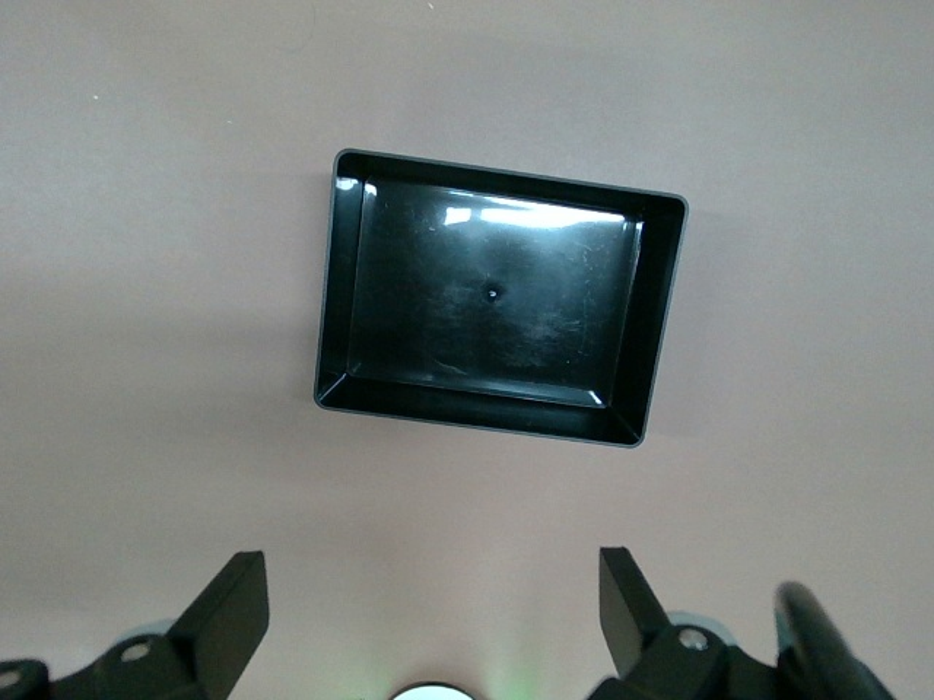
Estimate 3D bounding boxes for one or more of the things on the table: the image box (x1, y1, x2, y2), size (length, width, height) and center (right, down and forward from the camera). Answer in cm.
- black plastic tray: [315, 150, 687, 446]; [32.5, 24.4, 8.1]; [2.7, -5.2, 58.0] cm

